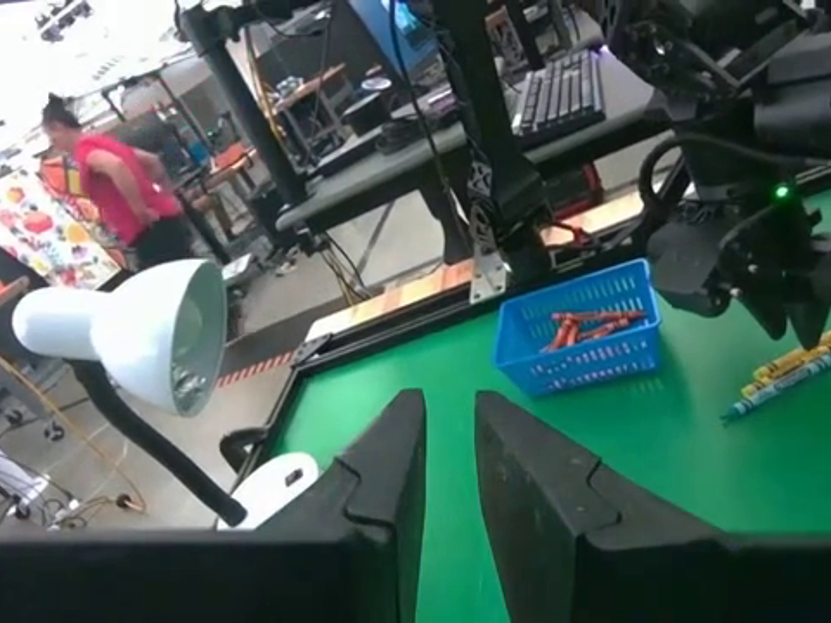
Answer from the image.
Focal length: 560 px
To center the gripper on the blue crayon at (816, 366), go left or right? right
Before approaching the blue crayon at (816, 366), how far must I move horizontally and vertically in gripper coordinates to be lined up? 29.6 cm right, 11.9 cm down
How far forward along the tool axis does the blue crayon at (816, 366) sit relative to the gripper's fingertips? 27.8 cm
